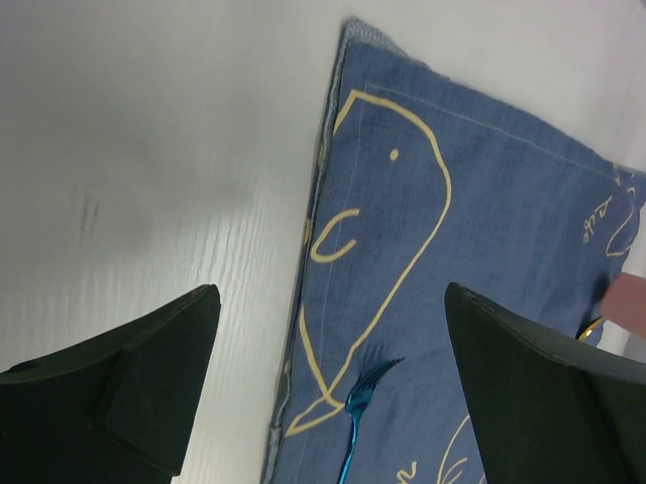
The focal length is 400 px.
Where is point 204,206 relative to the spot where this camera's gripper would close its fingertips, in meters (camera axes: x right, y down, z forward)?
(-0.055, -0.035, 0.024)

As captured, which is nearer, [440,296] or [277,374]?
[277,374]

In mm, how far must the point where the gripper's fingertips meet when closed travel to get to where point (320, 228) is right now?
69

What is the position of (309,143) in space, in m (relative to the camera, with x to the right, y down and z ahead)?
(-0.009, -0.049, 0.197)

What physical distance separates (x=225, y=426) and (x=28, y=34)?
19.1 centimetres

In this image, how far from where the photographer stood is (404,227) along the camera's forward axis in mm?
254

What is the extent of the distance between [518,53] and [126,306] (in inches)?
11.78

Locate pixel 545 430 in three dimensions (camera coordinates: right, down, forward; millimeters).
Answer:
(44, 38, 79)

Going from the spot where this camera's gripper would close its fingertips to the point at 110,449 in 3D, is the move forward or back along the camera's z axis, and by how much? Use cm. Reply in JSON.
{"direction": "back", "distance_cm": 7.1}

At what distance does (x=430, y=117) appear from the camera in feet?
0.788

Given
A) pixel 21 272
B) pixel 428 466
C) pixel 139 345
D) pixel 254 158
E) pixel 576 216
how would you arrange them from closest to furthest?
pixel 139 345 < pixel 21 272 < pixel 254 158 < pixel 428 466 < pixel 576 216

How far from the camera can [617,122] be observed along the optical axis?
414 millimetres

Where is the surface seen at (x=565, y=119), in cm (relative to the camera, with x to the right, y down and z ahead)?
(21.1, -11.0, 34.7)

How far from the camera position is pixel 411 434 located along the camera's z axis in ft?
1.067

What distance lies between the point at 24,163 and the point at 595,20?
0.422 meters

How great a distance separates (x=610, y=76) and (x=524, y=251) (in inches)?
7.66

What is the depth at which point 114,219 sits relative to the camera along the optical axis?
0.504 ft

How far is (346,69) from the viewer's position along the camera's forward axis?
19.5 centimetres

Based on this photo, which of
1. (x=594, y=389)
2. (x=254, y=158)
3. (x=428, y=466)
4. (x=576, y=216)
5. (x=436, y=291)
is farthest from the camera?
(x=576, y=216)

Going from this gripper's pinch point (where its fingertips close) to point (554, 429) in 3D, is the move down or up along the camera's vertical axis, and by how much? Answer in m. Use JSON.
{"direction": "down", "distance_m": 0.017}

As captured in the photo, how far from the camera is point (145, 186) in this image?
0.157m

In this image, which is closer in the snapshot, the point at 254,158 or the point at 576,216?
the point at 254,158

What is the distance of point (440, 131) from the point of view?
0.820 ft

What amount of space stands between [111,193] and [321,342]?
14.1cm

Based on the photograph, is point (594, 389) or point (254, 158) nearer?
point (594, 389)

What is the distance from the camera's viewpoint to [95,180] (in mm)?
146

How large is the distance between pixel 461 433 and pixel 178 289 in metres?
0.328
